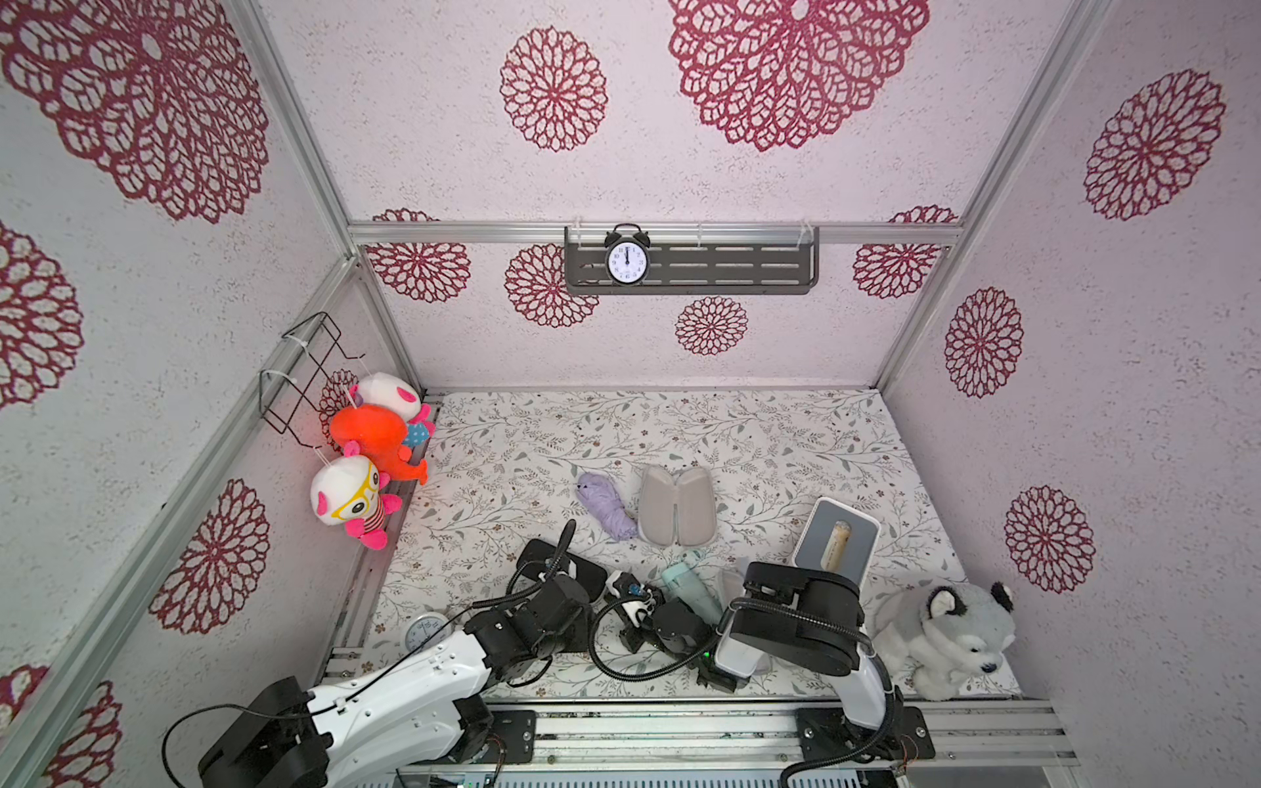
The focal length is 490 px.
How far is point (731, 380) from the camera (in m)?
1.28
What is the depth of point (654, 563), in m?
0.95
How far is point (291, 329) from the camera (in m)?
0.81
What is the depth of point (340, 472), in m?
0.82
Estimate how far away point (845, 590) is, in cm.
53.4
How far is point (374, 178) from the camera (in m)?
0.88
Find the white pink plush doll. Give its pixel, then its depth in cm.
(388, 393), 96.3 cm
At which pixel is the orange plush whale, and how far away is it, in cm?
(367, 429), 91.1 cm
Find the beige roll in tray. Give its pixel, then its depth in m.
(838, 542), 0.947 m
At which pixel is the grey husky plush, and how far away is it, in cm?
(910, 628), 77.3 cm
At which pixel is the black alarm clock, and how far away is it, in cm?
(627, 262), 92.1 cm
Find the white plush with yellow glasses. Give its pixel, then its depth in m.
(345, 489), 0.813 m
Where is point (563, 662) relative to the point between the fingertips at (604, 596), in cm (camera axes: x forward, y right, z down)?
-6.1, -6.7, 9.2
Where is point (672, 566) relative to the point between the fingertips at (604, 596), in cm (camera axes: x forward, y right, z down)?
3.6, 12.8, -4.6
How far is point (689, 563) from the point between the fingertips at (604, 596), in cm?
17.3
